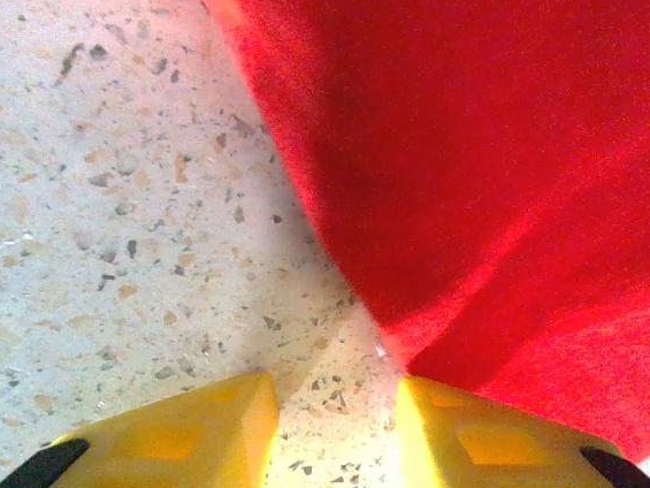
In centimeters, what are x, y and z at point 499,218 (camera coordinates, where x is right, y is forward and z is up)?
(3.8, 9.6, 0.6)

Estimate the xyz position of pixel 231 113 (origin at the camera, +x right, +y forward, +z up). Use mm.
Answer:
(-16, 75, 22)

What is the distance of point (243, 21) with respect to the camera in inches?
2.83

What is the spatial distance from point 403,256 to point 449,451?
0.04 metres

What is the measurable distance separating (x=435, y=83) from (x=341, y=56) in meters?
0.02

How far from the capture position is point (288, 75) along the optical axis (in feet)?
0.25

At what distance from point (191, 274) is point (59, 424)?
0.04 metres

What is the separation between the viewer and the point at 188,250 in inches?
3.10

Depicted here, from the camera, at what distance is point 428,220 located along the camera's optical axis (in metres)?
0.09

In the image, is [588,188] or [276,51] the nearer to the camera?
[276,51]

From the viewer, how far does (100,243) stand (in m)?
0.07

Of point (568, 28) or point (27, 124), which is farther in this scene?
point (568, 28)

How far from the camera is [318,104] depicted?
79 mm

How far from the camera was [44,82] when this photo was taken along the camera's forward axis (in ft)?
0.21

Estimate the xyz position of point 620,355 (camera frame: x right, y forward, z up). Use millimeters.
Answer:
(74, 112, -28)

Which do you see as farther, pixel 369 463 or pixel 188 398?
pixel 369 463

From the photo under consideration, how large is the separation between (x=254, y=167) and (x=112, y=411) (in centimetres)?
5.2

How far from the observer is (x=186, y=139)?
74mm

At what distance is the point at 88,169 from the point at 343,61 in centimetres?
4.6

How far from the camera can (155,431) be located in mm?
70

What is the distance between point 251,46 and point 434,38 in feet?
0.11
